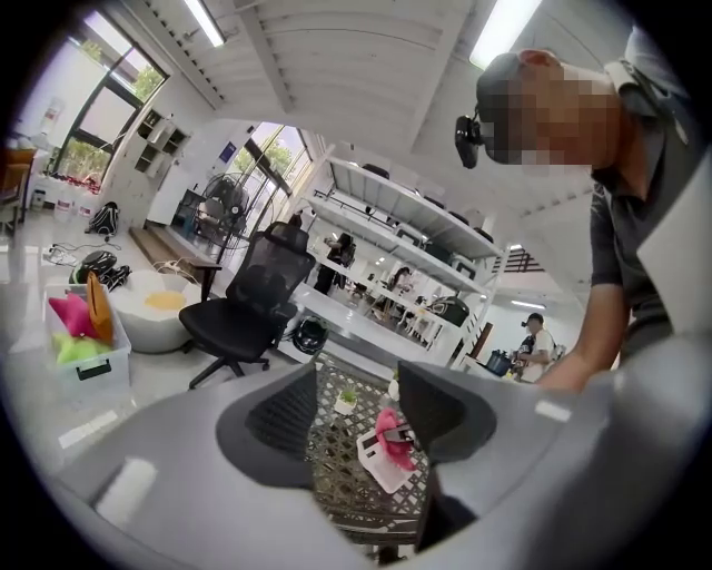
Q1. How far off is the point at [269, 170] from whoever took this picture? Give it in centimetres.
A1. 447.0 centimetres

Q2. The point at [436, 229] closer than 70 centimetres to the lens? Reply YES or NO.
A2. NO

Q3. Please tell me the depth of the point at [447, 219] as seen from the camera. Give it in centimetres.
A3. 133.7 centimetres

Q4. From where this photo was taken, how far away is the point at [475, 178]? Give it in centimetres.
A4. 174.0 centimetres

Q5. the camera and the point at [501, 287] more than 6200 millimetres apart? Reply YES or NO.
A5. NO

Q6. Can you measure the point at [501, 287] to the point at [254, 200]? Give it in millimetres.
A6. 8134 millimetres

